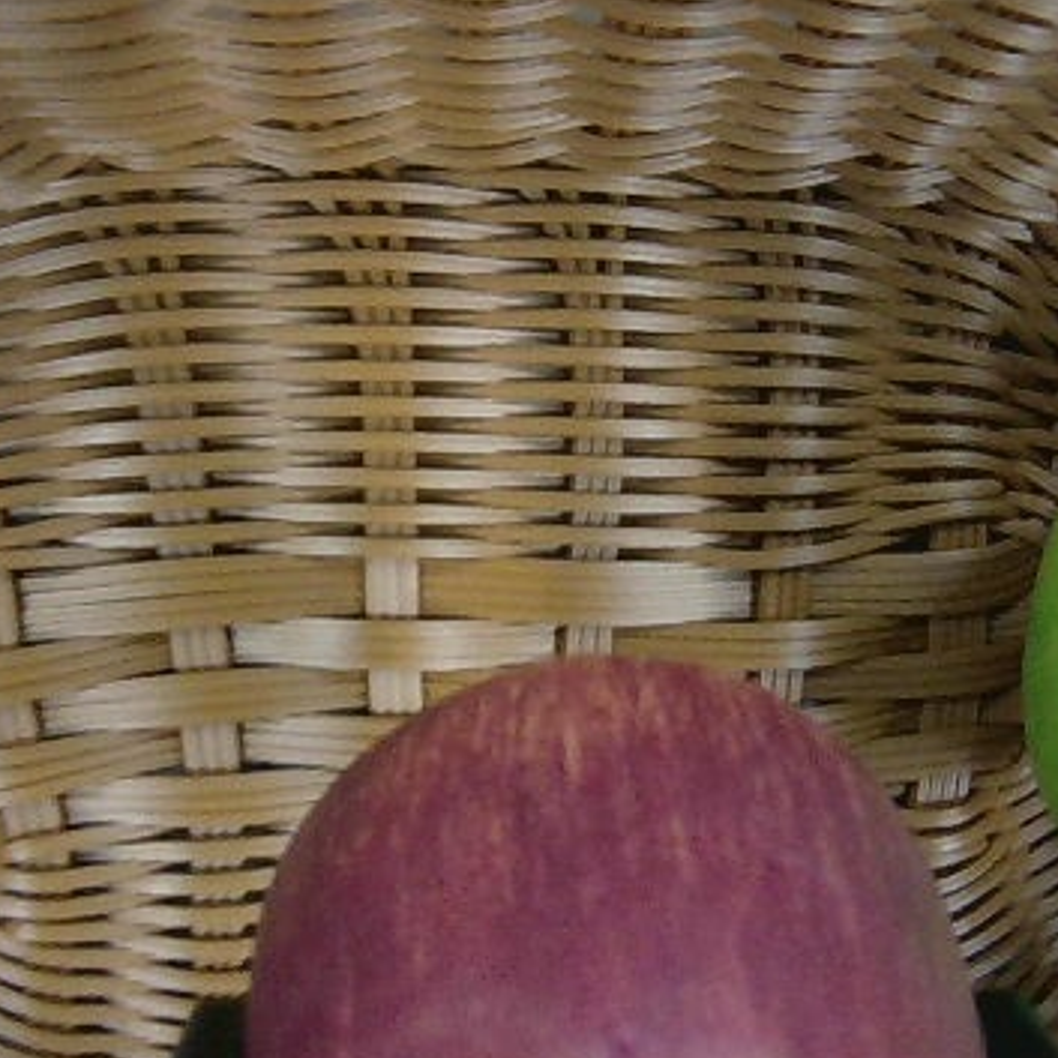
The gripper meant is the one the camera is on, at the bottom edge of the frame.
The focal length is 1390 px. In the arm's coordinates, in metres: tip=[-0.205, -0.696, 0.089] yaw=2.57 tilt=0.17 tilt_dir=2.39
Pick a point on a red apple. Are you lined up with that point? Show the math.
Red apple: at (615, 990)
Where the gripper would land: (496, 841)
Offset right in the image ≈ -0.009 m (as if seen from straight overhead; perspective puts the point's pixel right of the landing spot)
Offset up in the image ≈ 0.026 m (as if seen from straight overhead; perspective puts the point's pixel below the landing spot)
Image right, in the arm's axes = (cos(yaw), sin(yaw)) = (cos(2.57), sin(2.57)) = (-0.841, 0.541)
Image up, in the arm's axes = (-sin(yaw), cos(yaw)) = (-0.541, -0.841)
Move = offset right × image right + offset up × image up = -0.009 × (-0.841, 0.541) + 0.026 × (-0.541, -0.841) = (-0.006, -0.027) m
Goal = tip + move = (-0.205, -0.696) + (-0.006, -0.027) = (-0.211, -0.723) m
Distance to move = √((-0.006)² + (-0.027)²) = 0.028 m
Lined up (within 0.02 m)? 0.028 ≥ 0.02, so no
